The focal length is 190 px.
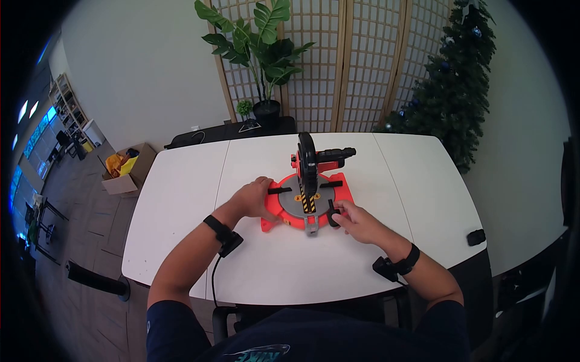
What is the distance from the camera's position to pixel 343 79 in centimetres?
106.9

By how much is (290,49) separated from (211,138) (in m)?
0.820

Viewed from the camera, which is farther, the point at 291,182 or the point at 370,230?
the point at 291,182

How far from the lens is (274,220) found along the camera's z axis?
45.3cm

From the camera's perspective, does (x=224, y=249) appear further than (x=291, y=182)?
No

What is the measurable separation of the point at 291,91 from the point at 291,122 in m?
0.229

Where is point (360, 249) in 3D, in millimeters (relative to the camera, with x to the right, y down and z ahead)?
(178, 174, 450)

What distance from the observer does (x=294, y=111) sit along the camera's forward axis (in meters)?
1.291

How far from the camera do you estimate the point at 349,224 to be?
1.183 feet

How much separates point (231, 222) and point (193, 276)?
0.148 metres

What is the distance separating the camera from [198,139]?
120.9cm

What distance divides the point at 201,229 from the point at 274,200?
0.688ft

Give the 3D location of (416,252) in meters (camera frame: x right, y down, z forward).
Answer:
(0.246, 0.138, 0.296)

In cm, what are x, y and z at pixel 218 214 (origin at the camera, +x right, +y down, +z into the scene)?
(-16.2, 6.6, 37.1)

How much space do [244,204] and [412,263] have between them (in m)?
0.385

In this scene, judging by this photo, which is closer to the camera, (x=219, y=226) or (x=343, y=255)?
(x=219, y=226)

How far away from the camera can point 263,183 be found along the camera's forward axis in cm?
47.2

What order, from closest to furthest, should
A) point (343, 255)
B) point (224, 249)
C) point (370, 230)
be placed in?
point (370, 230)
point (224, 249)
point (343, 255)

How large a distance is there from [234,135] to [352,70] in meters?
0.924

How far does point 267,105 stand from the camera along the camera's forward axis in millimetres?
1107

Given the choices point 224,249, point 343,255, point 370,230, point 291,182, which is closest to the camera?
point 370,230

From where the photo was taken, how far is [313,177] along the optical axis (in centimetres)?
35.9

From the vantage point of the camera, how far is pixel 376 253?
44.3cm
